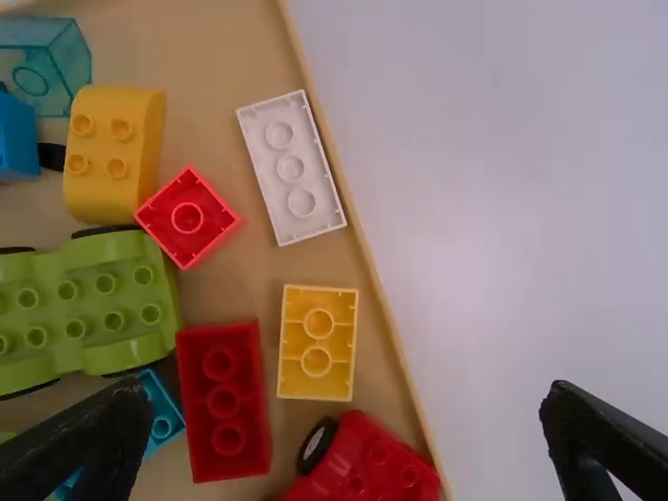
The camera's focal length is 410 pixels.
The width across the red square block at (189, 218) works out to 32 millimetres.
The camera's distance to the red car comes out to 171 millimetres.
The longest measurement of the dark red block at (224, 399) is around 66 millimetres.
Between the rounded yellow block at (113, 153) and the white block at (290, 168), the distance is 75 millimetres.
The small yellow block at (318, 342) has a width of 32 millimetres.
